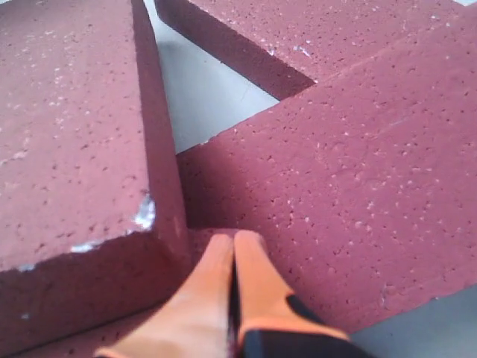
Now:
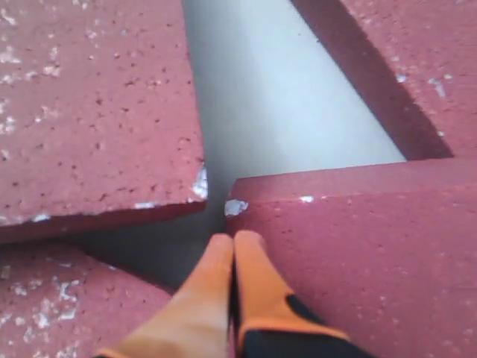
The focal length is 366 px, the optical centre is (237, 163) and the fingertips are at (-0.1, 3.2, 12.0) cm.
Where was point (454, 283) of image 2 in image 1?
[339, 165]
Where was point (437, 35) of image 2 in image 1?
[289, 17]
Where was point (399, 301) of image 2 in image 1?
[303, 199]
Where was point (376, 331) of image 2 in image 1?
[295, 235]
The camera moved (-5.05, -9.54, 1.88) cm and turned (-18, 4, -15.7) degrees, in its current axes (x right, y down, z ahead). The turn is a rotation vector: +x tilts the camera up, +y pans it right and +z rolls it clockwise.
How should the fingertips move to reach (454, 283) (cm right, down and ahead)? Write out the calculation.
Match in image 1: (339, 165)
Lens distortion: small
With the camera's turn undone = (339, 165) rotated by (18, -4, 15.7) degrees = (327, 74)
Shift in y = 74 − 283 = -209 px
Pixels from centre = 74 − 163 = -89 px
Depth = (focal length × move down − pixels from centre × move ahead) ÷ shift = (366 × (-9.54) − (-89) × 1.88) ÷ (-209) = (-3491.64 − (-167.32)) ÷ (-209) = -3324.32 ÷ (-209) = 15.9 cm
Right of the camera ≈ 9.3 cm
Down from the camera ≈ 5.1 cm
From the fingertips = (right, down, depth) − fingertips = (9.3, 5.1, 15.9) − (-0.1, 3.2, 12.0) = (9.4, 1.9, 3.9) cm
Between the fingers? no
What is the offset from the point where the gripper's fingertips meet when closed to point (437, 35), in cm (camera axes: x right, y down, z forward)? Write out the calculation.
Match in image 1: (289, 17)
Lens distortion: small
With the camera's turn undone = (289, 17) rotated by (18, -4, 15.7) degrees = (333, -115)
Shift in y = -115 − 35 = -150 px
Pixels from centre = -115 − 163 = -278 px
Depth = (focal length × move down − pixels from centre × move ahead) ÷ shift = (366 × (-9.54) − (-278) × 1.88) ÷ (-150) = (-3491.64 − (-522.64)) ÷ (-150) = -2969 ÷ (-150) = 19.8 cm
Right of the camera ≈ 10.6 cm
Down from the camera ≈ -6.8 cm
From the fingertips = (right, down, depth) − fingertips = (10.6, -6.8, 19.8) − (-0.1, 3.2, 12.0) = (10.7, -10.0, 7.8) cm
Between the fingers? no
